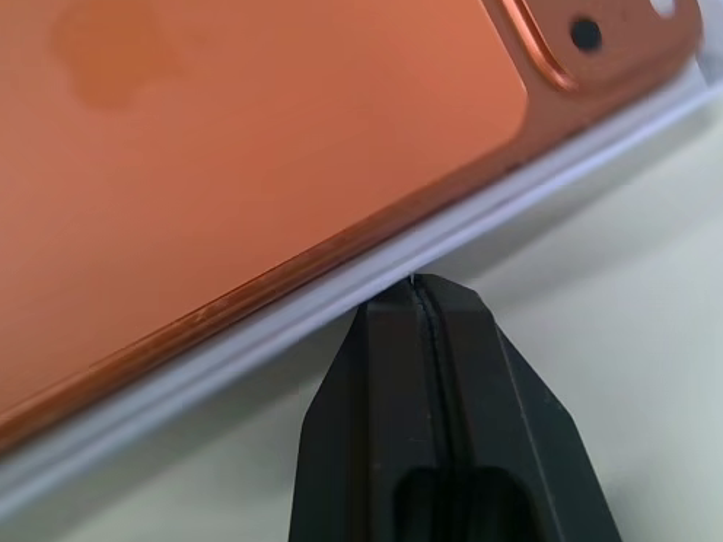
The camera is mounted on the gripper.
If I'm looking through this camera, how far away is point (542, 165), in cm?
I'd estimate 9.0 centimetres.
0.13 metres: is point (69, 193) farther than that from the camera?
No
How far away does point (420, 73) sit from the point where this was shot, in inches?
I'd estimate 3.3 inches.
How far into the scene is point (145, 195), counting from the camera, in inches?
That's 3.0 inches.
